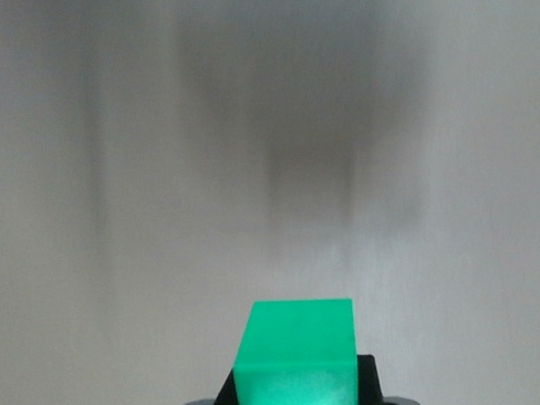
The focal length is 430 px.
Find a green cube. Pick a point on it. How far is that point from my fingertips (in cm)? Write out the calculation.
Where the fingertips would meet: pixel (305, 377), depth: about 16.4 cm
Green cube: pixel (294, 370), depth: about 12.5 cm
Ahead = object depth - fingertip depth = 12.5 - 16.4 = -3.9 cm
Right of the fingertips: about -0.1 cm
Down from the fingertips: about -1.6 cm
Total distance = sqrt(ahead^2 + right^2 + down^2) = sqrt((-3.9)^2 + (-0.1)^2 + (-1.6)^2) = 4.2 cm
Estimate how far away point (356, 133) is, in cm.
25.3
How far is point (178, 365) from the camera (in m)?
0.288
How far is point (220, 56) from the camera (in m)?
0.249
